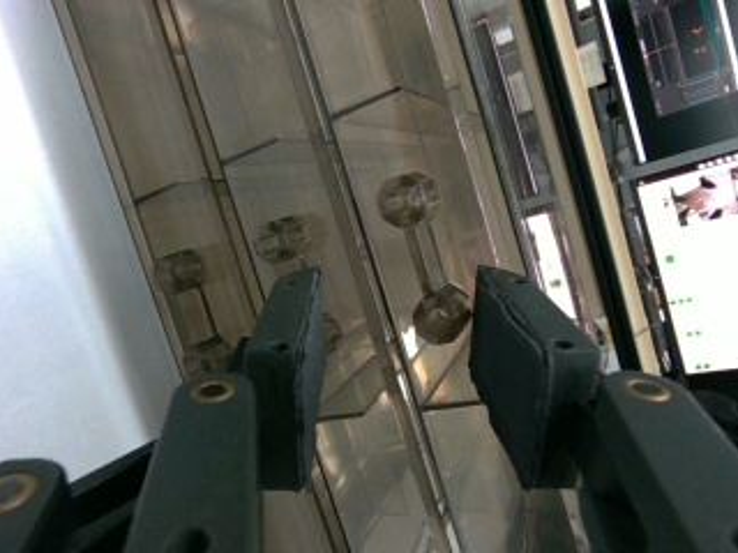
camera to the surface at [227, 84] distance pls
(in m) It's about 0.123 m away.
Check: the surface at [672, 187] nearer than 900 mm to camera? nope
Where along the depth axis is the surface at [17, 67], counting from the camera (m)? Its depth is about 0.124 m.
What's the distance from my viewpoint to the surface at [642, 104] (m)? Looks like 1.466 m.
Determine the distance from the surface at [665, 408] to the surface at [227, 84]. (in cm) Just about 11.4 cm.
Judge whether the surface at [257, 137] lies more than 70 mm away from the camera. yep
